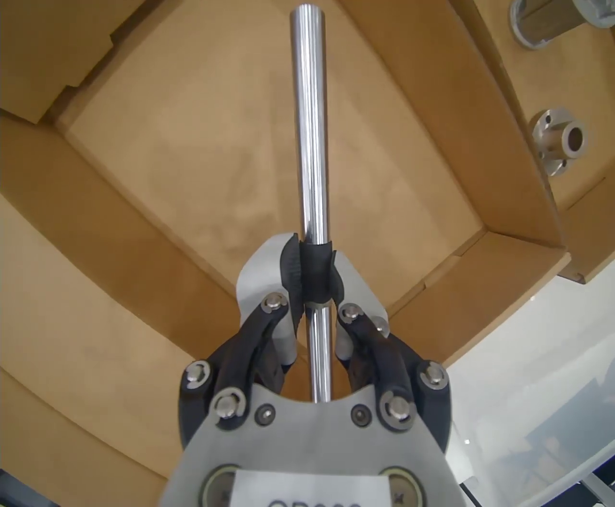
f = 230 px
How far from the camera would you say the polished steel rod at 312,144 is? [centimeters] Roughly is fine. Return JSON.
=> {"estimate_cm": 11}
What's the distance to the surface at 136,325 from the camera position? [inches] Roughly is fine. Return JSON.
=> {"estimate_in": 5}
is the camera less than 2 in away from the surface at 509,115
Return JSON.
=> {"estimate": false}
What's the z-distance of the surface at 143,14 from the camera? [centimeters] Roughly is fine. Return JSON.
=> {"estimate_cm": 13}
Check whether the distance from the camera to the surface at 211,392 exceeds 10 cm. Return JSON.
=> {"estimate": false}
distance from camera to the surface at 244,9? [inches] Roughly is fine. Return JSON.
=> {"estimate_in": 6}
